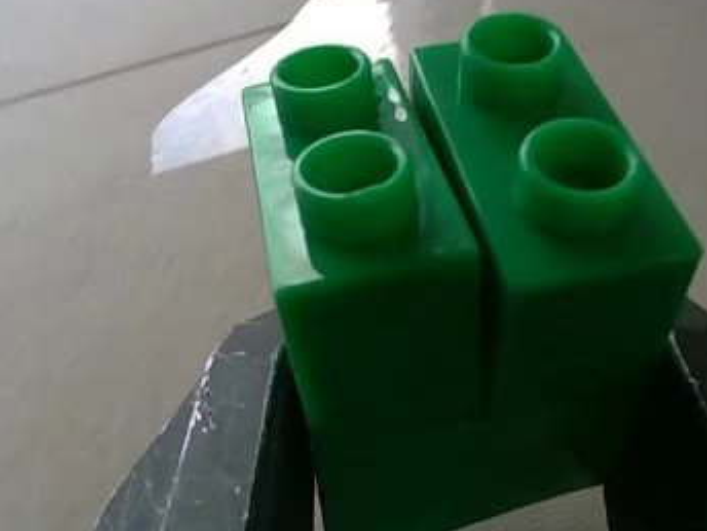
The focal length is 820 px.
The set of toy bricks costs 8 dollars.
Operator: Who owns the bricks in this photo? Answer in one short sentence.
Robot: I can't tell from the photo who owns them.
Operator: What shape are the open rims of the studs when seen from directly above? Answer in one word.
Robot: Round
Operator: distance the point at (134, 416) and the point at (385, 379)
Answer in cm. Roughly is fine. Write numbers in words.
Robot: seven centimetres
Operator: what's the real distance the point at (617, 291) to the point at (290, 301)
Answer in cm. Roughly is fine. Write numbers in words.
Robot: three centimetres
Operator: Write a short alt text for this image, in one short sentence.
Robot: Green studded toy bricks held between the dark jaws of a gripper above a pale floor.
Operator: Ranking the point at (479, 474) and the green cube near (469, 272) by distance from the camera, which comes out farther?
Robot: the point at (479, 474)
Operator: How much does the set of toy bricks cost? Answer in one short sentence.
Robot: The set of toy bricks costs 8 dollars.
